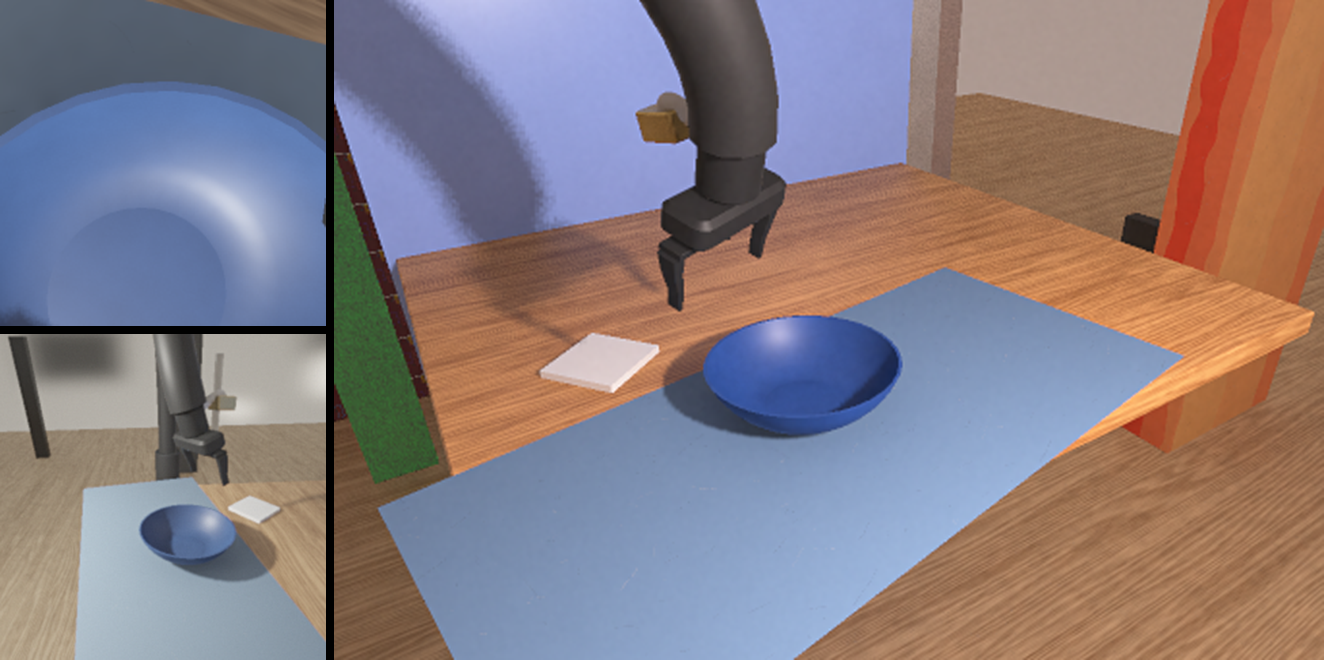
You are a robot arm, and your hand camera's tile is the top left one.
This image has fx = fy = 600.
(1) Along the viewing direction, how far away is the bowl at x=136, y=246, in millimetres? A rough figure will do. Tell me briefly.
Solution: Around 239 millimetres.
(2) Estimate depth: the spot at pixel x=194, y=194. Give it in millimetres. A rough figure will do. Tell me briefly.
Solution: 239 millimetres, roughly.
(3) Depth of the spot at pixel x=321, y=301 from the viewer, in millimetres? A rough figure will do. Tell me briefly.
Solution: It's roughly 237 millimetres from the lens.
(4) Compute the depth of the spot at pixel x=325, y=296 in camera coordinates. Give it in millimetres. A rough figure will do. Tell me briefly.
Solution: It's 236 millimetres away.
